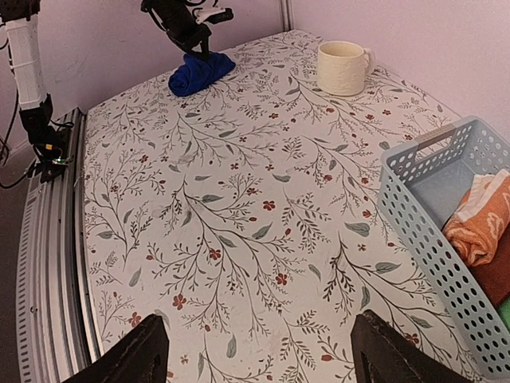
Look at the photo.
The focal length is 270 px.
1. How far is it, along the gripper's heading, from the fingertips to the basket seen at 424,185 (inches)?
9.6in
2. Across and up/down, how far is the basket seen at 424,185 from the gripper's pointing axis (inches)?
right by 9.4in, down by 2.0in
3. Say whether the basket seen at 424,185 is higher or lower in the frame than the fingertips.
higher
